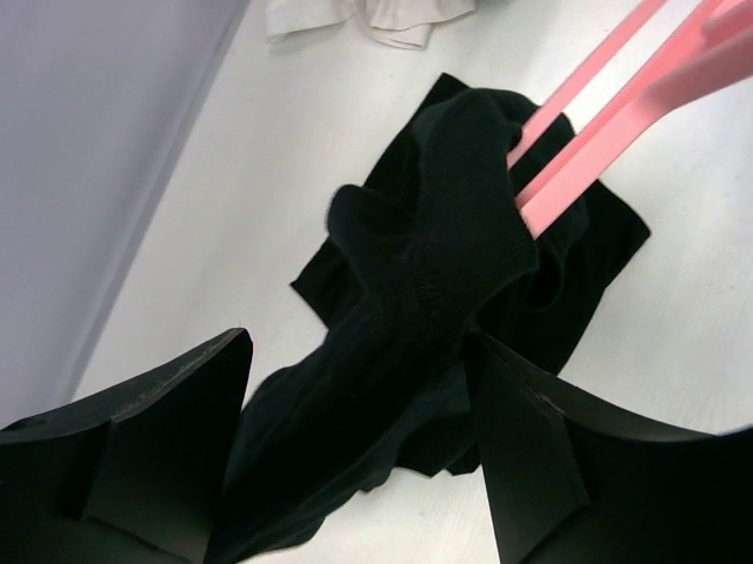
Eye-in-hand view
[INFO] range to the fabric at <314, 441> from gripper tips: 3.4 cm
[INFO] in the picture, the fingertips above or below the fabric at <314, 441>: above
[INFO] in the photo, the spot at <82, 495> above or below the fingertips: below
